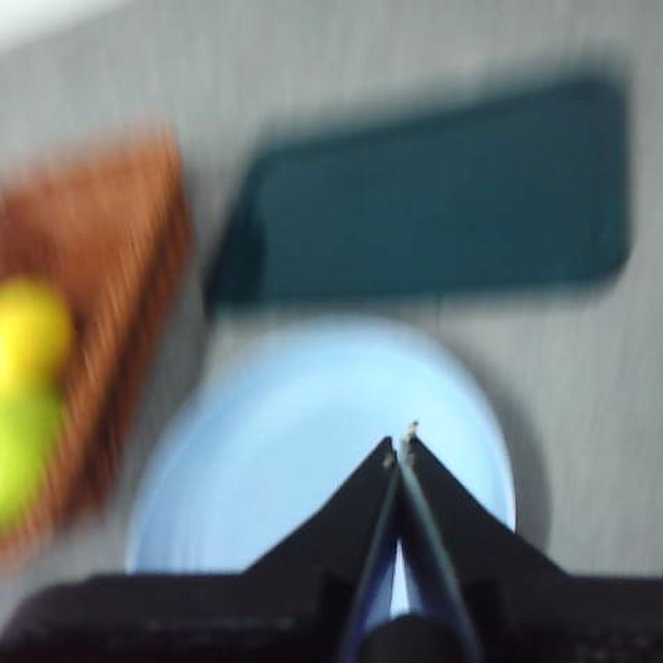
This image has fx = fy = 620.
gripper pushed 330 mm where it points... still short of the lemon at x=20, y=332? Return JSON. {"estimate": false}
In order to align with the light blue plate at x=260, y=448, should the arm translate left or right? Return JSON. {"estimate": "left"}
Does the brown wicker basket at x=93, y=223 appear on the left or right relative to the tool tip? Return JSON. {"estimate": "left"}
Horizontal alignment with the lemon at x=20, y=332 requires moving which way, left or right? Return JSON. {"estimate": "left"}
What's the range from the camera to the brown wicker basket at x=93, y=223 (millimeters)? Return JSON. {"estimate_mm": 479}
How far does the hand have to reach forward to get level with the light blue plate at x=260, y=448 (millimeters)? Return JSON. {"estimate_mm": 192}
